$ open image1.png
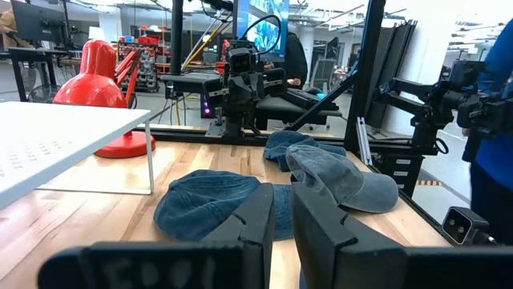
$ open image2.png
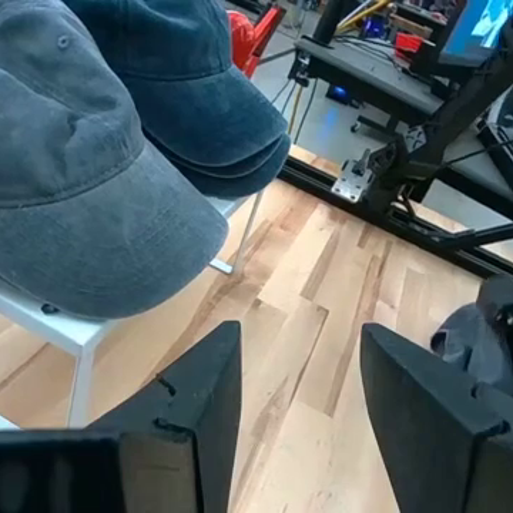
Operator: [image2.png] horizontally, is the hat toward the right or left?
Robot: left
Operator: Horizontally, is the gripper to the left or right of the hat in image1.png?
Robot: left
